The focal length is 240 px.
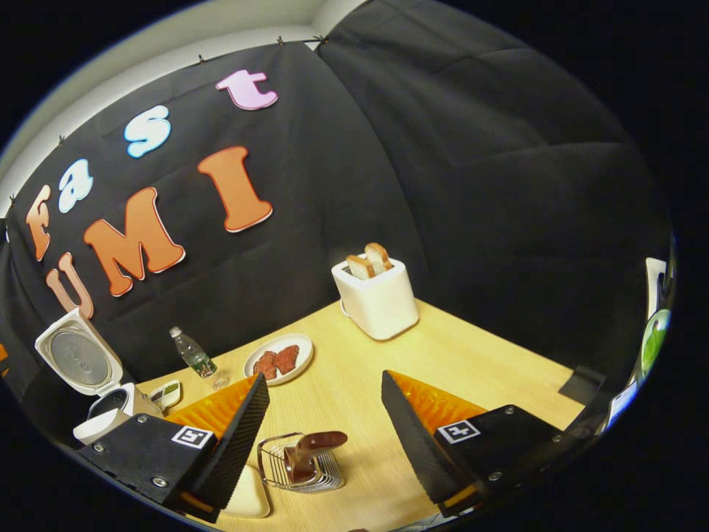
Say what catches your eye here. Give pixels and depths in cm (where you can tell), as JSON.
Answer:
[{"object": "small bottle", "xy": [192, 353], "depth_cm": 44.3}, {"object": "wooden spoon", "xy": [317, 442]}, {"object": "wooden table", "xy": [473, 362], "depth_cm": 33.8}, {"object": "little dish", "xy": [167, 394], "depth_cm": 45.9}, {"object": "pale shallow dish", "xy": [248, 495]}, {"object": "white toaster", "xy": [377, 295], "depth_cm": 44.4}]

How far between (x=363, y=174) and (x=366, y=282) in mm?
502

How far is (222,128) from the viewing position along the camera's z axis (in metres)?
0.560

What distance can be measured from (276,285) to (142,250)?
49.3 cm

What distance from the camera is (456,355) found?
372 millimetres

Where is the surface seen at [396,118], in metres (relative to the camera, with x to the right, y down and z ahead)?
(0.161, -0.549, 0.631)

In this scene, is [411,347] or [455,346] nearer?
[455,346]

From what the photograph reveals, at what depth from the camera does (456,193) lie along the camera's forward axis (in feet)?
2.039

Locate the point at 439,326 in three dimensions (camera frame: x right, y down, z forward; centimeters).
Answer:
(18.4, 14.3, 46.8)

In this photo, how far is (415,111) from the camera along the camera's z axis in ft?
1.856

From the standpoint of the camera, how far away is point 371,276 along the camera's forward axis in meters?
0.459

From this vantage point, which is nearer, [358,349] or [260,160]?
[358,349]

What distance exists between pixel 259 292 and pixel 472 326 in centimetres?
61.8

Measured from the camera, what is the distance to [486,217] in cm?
57.9

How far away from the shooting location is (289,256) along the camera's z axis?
2.379 feet

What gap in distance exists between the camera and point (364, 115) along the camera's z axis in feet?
2.363

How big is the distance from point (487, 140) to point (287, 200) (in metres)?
0.621

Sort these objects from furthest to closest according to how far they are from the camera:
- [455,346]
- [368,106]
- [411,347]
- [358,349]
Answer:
[368,106]
[358,349]
[411,347]
[455,346]
